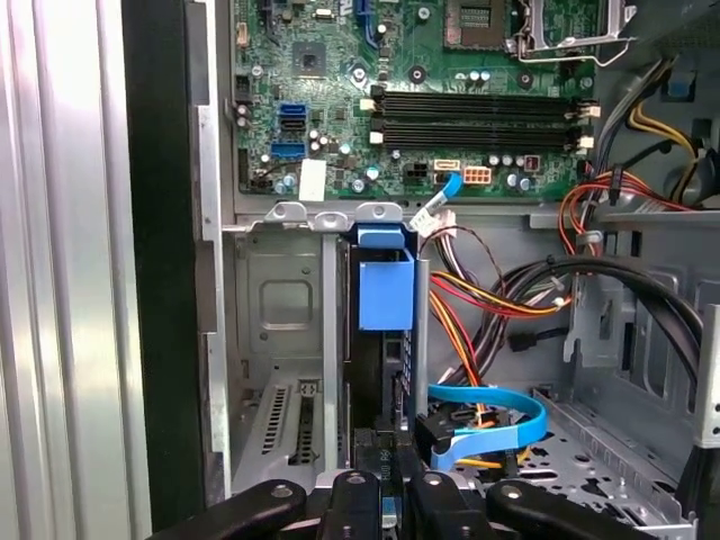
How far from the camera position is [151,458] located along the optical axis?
0.499 ft

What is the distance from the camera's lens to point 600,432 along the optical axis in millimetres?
283

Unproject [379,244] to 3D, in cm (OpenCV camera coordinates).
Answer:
(0.7, -1.1, 16.1)

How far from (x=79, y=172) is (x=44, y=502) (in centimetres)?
24.5

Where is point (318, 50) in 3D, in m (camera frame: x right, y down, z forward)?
(-0.027, -0.147, 0.288)

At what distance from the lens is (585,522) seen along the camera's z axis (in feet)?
0.292

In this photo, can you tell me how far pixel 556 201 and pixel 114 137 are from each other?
12.39 inches

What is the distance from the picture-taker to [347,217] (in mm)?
167

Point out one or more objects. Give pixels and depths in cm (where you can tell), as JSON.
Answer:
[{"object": "light-blue flat cable", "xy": [509, 437]}, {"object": "motherboard", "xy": [416, 101], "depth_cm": 29.1}, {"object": "disk", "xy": [385, 302], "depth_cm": 16.9}]

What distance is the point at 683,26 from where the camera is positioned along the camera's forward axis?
0.248m

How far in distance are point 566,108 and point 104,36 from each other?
31.4 centimetres

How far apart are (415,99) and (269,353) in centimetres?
20.3

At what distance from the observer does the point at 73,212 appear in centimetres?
30.6

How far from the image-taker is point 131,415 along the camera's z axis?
1.073 feet

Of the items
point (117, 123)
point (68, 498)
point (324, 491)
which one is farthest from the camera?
point (68, 498)

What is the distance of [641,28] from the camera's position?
0.271 m

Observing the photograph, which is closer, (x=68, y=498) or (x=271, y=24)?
(x=271, y=24)

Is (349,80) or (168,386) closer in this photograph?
(168,386)
